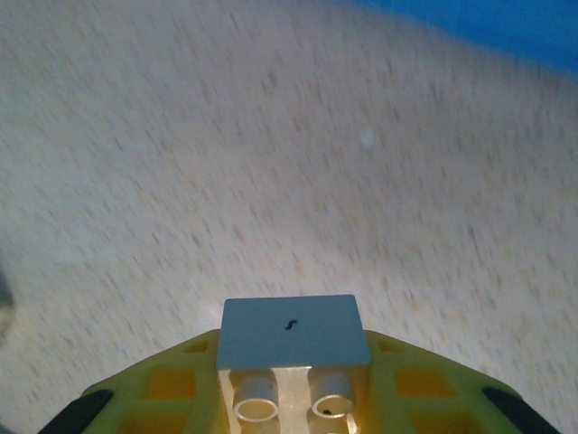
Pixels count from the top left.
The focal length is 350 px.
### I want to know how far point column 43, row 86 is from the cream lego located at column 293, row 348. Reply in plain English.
Roughly 26.2 cm in a straight line.

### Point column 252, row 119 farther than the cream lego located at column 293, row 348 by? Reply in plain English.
Roughly 13.2 cm farther from the camera.

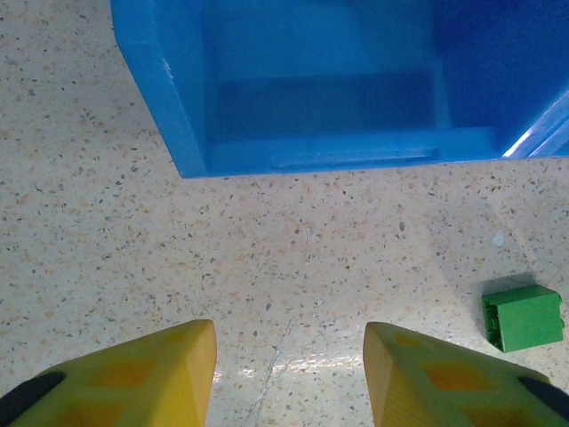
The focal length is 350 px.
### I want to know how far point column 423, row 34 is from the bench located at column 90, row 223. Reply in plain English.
Roughly 22.2 cm in a straight line.

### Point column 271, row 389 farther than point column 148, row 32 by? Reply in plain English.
Roughly 12.9 cm farther from the camera.

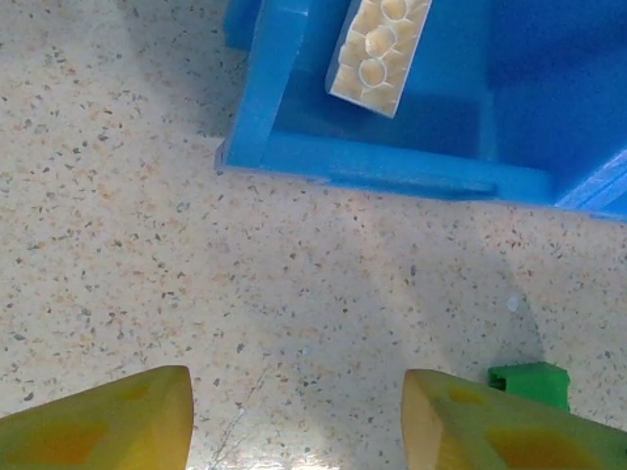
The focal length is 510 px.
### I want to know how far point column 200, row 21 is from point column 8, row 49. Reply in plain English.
Roughly 8.2 cm in a straight line.

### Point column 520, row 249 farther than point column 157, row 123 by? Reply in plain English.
Roughly 6.2 cm farther from the camera.

